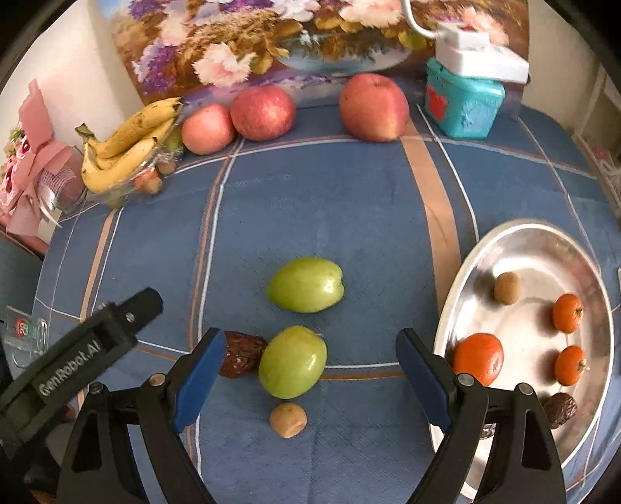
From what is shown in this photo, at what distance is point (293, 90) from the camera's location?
249 mm

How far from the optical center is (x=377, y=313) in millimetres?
161

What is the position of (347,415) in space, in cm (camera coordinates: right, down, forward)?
(2.6, 10.3, 14.0)

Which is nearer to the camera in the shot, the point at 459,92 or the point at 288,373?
the point at 288,373

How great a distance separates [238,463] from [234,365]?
3.59 inches

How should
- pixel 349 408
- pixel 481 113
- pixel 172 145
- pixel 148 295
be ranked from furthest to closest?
pixel 172 145
pixel 481 113
pixel 349 408
pixel 148 295

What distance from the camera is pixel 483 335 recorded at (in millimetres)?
119

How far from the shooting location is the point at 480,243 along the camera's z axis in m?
0.134

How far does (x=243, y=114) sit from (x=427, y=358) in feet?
0.902

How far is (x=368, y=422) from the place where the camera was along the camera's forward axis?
135 millimetres

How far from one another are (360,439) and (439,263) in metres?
0.140

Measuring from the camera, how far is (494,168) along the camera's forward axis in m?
0.184

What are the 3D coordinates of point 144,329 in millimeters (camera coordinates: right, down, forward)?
(-166, 64, 192)

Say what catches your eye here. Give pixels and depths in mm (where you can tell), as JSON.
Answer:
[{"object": "metal plate", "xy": [543, 248]}, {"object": "small tan fruit", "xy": [288, 420], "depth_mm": 129}, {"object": "green fruit", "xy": [292, 363], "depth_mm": 131}, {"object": "teal box", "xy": [464, 103], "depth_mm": 163}, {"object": "dark wrinkled date", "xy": [241, 359], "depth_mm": 146}, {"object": "flower painting", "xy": [272, 43]}]

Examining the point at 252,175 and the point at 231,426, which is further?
the point at 252,175

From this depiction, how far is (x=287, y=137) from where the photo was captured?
24.9 centimetres

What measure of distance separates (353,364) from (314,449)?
2.80 inches

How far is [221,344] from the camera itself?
0.102 m
